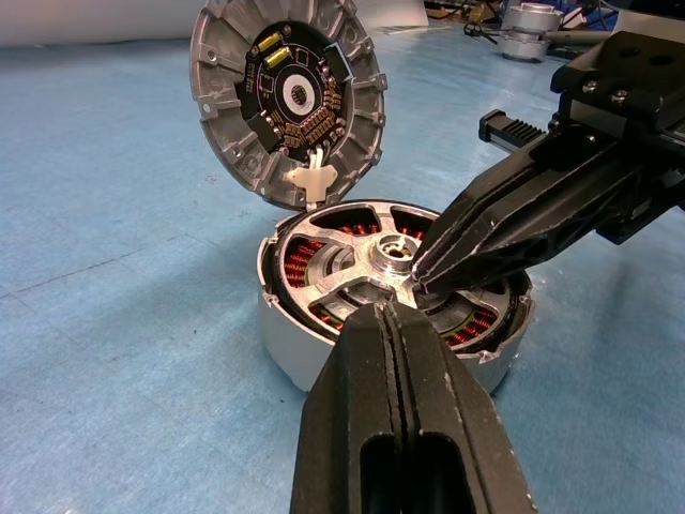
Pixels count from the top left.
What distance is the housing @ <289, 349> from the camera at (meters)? Roughly 0.127 meters
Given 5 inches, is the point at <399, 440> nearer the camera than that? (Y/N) Y
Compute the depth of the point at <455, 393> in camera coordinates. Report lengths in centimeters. Roughly 6.8 centimeters
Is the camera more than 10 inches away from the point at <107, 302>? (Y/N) N
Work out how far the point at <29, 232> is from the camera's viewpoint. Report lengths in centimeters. Roughly 19.3 centimeters
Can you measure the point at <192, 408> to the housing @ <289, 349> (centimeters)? Roughly 3.6 centimeters
